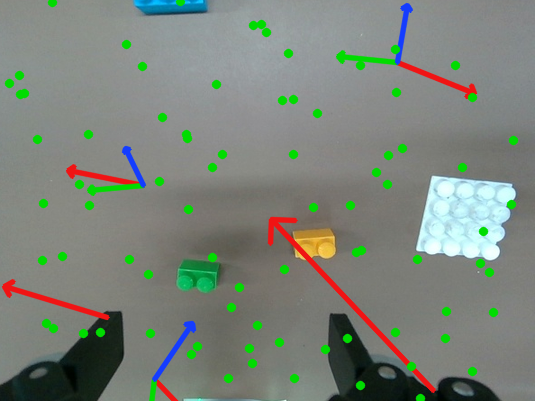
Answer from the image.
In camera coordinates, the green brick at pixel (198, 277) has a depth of 55 cm.
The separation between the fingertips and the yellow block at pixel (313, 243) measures 39 cm.
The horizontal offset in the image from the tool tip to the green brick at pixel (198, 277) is 7 cm left.
